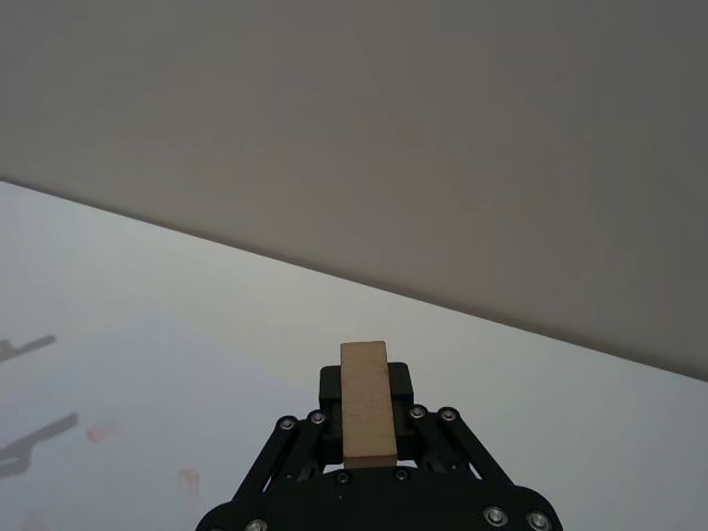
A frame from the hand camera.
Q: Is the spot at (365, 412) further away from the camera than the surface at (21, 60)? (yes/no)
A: no
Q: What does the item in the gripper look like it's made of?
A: Plain, light brown wood
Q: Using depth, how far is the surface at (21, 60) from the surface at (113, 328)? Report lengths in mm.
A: 307 mm
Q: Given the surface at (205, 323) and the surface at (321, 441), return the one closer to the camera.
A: the surface at (321, 441)
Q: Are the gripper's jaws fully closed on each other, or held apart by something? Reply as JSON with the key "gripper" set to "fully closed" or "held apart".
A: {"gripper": "held apart"}
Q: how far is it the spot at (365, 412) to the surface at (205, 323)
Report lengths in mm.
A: 254 mm
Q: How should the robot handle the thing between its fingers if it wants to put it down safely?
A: Keep a steady grip, lower it gently until it rests on the surface, then open the fingers slowly.
